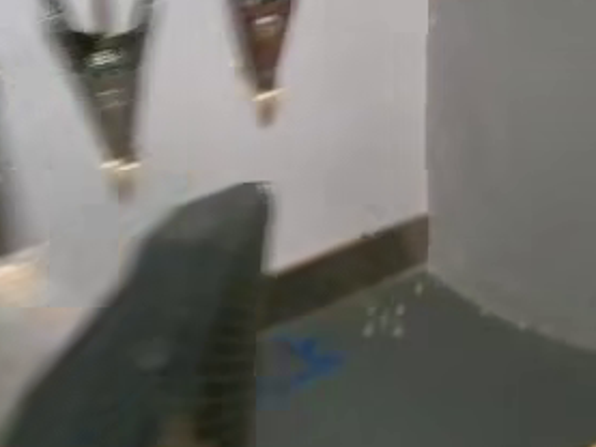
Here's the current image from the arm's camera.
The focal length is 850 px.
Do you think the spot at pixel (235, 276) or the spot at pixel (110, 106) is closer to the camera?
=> the spot at pixel (235, 276)
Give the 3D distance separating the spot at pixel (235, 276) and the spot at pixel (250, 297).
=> 4 mm
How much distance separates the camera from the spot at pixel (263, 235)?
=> 92 mm
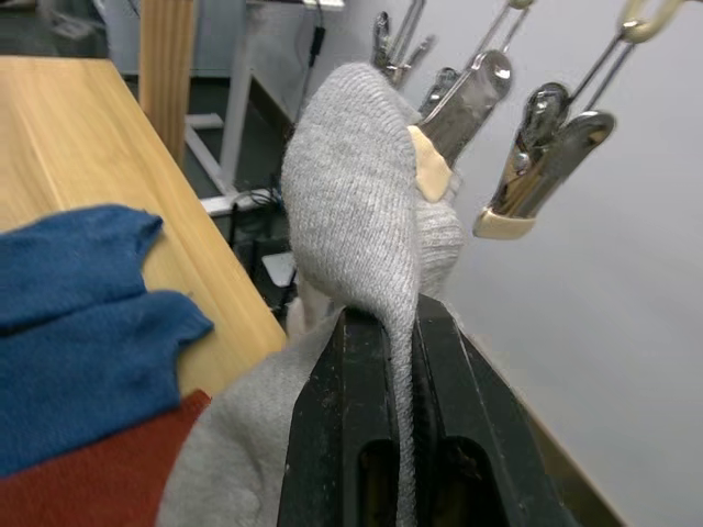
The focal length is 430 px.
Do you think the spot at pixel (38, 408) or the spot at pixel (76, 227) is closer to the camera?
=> the spot at pixel (38, 408)
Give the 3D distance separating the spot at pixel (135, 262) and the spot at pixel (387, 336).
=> 279 mm
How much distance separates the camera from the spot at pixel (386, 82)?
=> 106 mm
